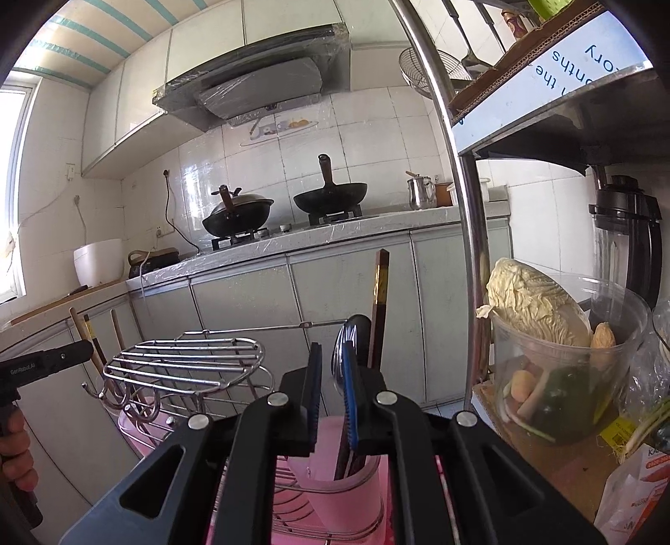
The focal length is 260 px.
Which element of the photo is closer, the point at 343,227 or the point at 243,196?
the point at 343,227

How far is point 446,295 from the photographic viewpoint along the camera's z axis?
31.26 inches

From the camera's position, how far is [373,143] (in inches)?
47.15

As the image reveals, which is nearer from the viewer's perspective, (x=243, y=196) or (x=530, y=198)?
(x=530, y=198)

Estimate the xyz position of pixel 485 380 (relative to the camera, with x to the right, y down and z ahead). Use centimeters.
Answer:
(24.6, 15.4, 34.5)

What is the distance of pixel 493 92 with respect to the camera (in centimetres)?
15.6

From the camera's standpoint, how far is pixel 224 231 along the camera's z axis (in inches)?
39.72

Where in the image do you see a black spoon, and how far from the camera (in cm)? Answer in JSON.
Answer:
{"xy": [354, 331], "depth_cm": 16.3}

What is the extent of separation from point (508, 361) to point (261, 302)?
2.435 feet

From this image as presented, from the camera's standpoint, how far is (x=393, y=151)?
3.937 ft

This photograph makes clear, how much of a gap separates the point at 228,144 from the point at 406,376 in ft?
4.844

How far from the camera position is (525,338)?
214 mm

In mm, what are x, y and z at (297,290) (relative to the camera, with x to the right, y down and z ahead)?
(-115, 16, 821)

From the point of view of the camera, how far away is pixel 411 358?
85.5 cm

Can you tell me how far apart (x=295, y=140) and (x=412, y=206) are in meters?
0.727

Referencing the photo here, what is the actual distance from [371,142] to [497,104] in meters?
1.188

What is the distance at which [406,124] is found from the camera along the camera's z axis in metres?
1.156

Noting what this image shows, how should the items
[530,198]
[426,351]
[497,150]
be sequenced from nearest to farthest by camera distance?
[497,150]
[530,198]
[426,351]
